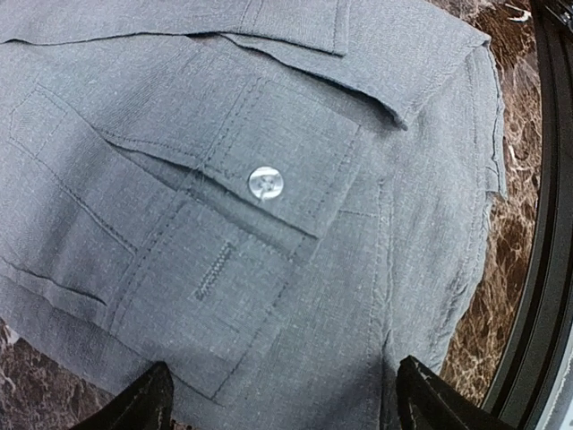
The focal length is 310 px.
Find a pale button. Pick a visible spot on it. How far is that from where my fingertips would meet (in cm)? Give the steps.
Where the fingertips would meet: pixel (286, 378), depth ≈ 9.2 cm
Pale button: pixel (265, 182), depth ≈ 10.5 cm
Ahead = object depth - fingertip depth = 10.5 - 9.2 = 1.3 cm
Right of the fingertips ≈ -0.7 cm
Down from the fingertips ≈ -6.6 cm
Total distance = √(ahead² + right² + down²) = √(1.3² + (-0.7)² + (-6.6)²) = 6.8 cm
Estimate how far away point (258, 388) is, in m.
0.092
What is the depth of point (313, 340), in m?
0.098
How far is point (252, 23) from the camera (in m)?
0.122
